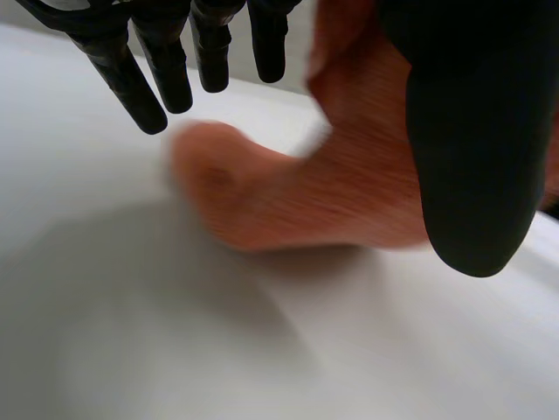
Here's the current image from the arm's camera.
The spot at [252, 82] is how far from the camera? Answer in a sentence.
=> It's about 76.4 centimetres away.
